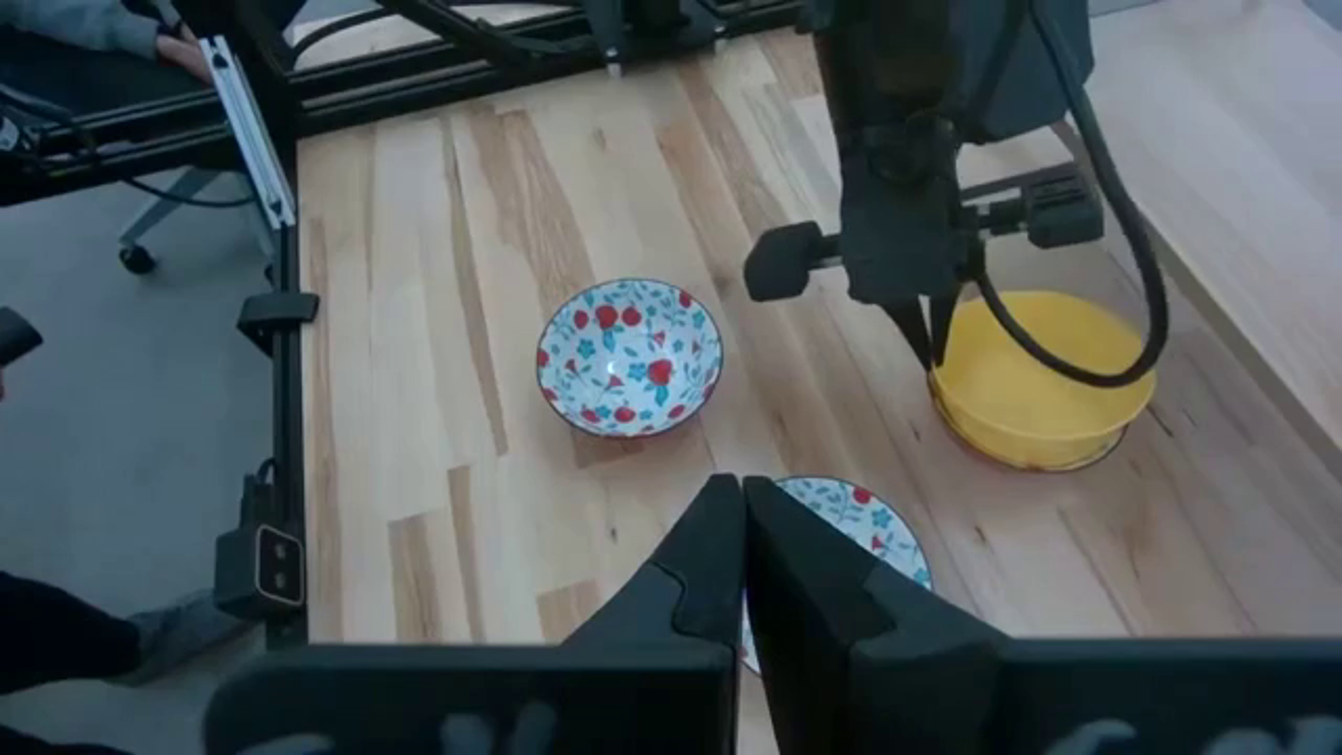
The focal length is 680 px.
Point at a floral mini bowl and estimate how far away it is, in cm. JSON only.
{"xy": [632, 342], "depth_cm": 49.1}
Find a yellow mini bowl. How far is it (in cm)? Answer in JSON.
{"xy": [1045, 422], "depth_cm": 42.7}
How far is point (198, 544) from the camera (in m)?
1.297
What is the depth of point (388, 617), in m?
0.421
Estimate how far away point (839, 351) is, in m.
0.498
